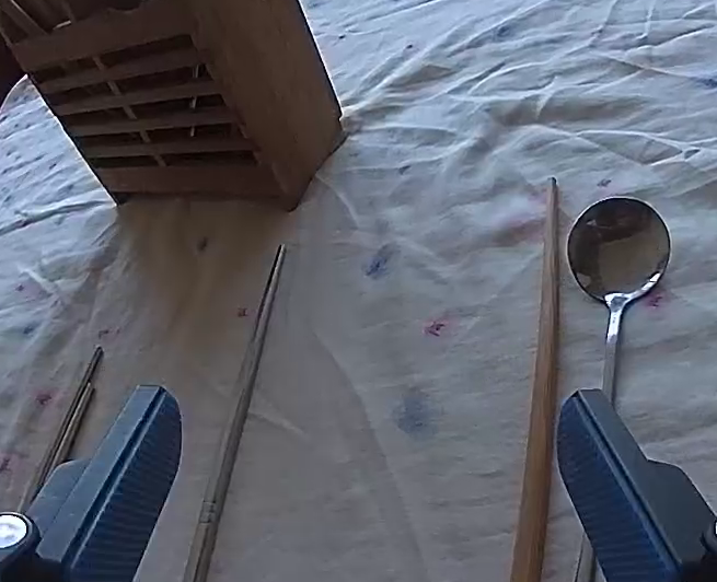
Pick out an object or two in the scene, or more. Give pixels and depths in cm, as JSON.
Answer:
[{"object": "spoon", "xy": [620, 253], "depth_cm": 21.0}, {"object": "wooden stick", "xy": [538, 455], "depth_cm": 18.6}, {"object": "rack", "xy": [187, 83], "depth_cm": 28.3}]

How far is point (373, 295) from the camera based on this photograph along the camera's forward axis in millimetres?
257

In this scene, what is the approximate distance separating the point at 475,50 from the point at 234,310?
20.2cm

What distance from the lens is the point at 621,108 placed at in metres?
0.277

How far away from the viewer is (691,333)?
19.1cm

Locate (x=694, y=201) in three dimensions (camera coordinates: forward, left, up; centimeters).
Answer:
(22.4, -12.3, 3.0)

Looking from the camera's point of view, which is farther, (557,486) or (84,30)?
(84,30)

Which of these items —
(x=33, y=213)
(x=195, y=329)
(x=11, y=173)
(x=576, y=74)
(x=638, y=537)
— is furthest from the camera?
(x=11, y=173)

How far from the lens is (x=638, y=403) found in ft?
0.602

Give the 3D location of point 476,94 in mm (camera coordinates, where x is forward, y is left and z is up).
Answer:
(329, -60, 99)

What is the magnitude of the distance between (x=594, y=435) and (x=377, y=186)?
217mm

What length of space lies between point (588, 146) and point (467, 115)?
7.0 centimetres

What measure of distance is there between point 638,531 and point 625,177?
195 mm

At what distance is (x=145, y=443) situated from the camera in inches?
4.18

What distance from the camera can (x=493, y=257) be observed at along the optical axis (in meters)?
0.247

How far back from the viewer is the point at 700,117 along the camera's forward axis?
25.3 centimetres

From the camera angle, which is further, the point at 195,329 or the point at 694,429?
the point at 195,329

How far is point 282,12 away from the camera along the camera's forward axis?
0.967ft
